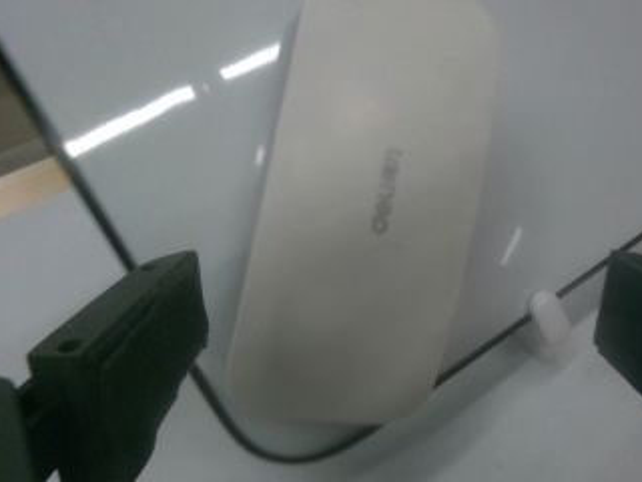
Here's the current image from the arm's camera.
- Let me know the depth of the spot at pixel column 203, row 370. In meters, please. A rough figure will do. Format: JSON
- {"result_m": 0.13}
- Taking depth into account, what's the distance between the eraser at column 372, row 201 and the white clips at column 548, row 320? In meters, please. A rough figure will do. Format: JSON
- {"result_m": 0.09}
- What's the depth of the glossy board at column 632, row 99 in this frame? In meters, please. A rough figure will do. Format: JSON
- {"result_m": 0.16}
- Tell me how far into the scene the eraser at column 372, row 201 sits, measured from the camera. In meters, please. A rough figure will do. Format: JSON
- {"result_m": 0.11}
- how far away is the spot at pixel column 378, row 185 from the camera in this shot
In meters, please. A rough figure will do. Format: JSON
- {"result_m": 0.11}
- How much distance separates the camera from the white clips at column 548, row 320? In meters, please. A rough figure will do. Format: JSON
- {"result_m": 0.15}
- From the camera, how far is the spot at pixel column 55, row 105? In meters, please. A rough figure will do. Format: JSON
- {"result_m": 0.12}
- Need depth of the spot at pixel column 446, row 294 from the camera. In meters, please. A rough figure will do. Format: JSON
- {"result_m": 0.12}
